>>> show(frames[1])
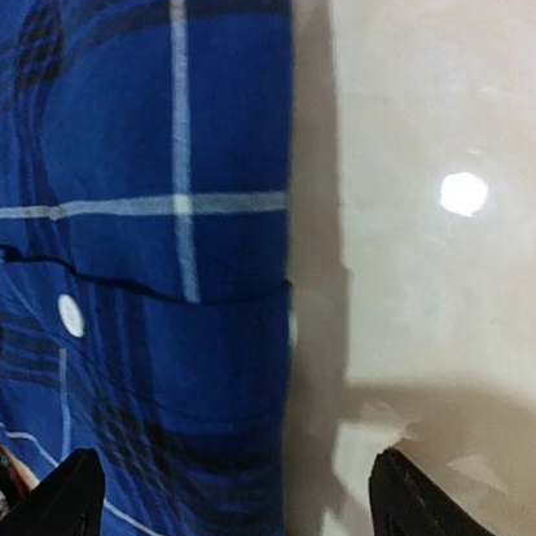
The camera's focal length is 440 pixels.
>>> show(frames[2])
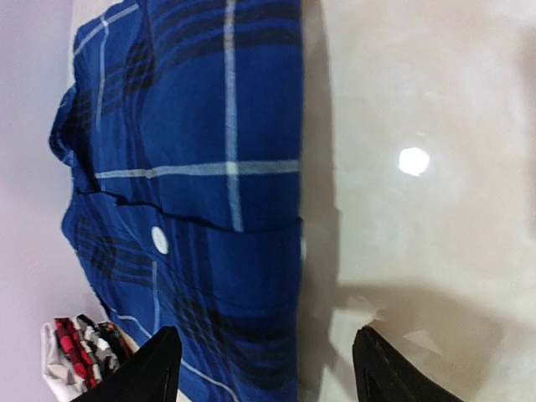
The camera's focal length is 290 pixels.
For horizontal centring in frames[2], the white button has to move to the right.
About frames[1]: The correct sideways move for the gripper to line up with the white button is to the left.
